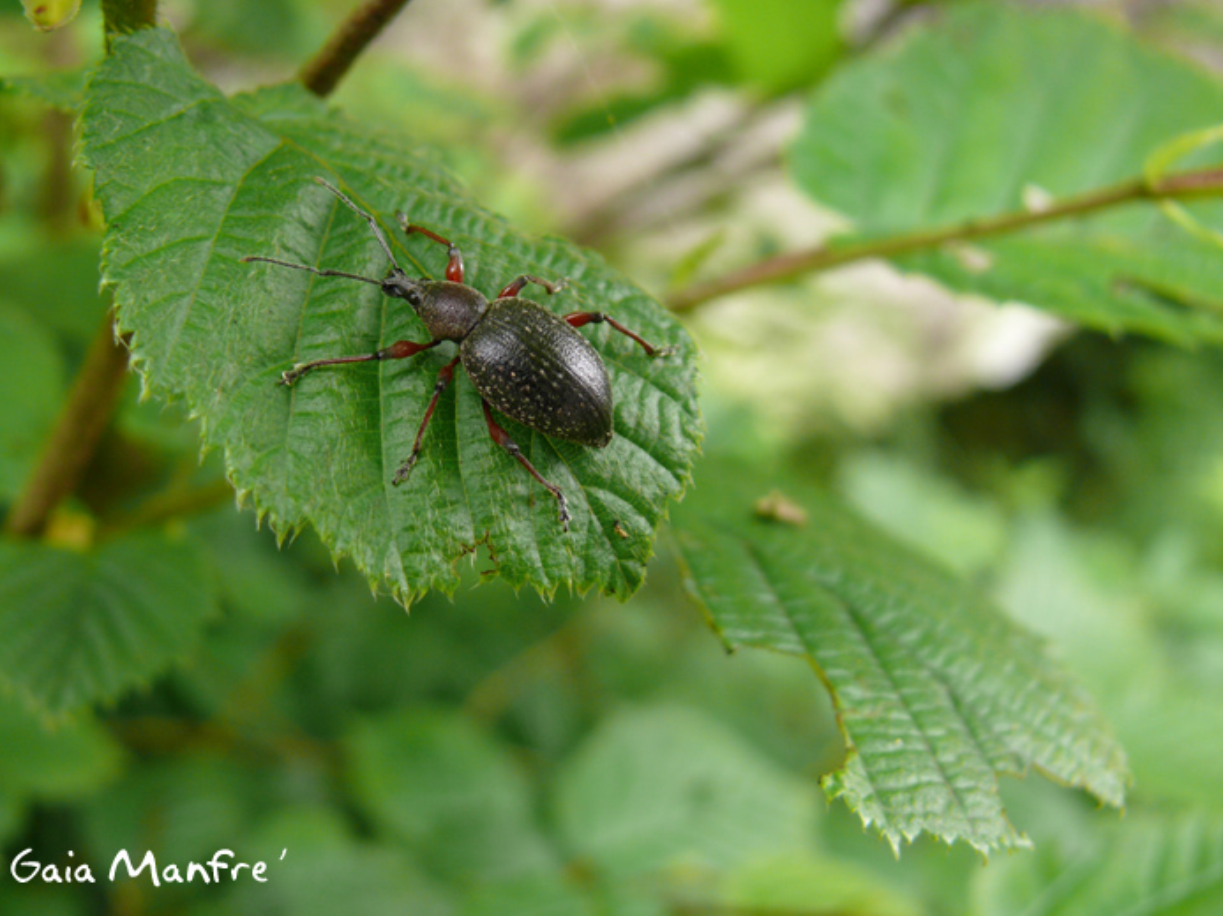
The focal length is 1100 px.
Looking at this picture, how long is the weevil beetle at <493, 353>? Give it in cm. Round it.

Around 2 centimetres

